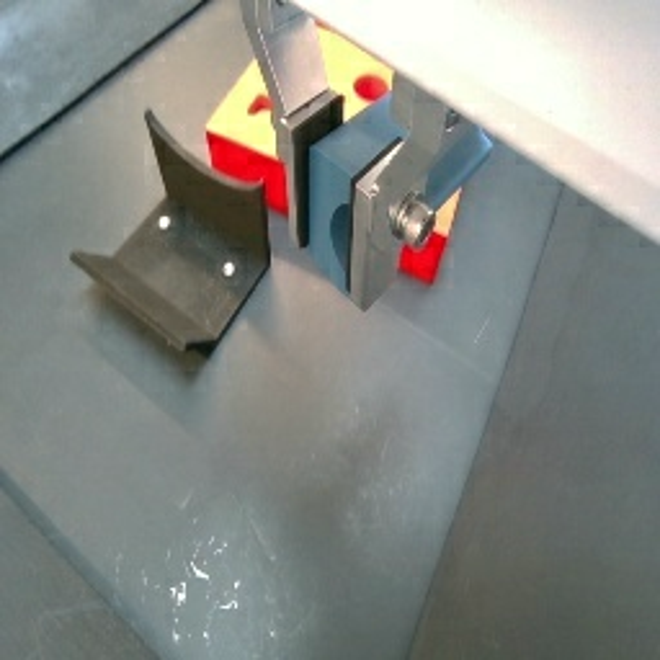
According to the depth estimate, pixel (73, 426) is 0.296 metres from the camera.
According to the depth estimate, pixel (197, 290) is 0.342 metres from the camera.
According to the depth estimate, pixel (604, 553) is 0.260 metres from the camera.
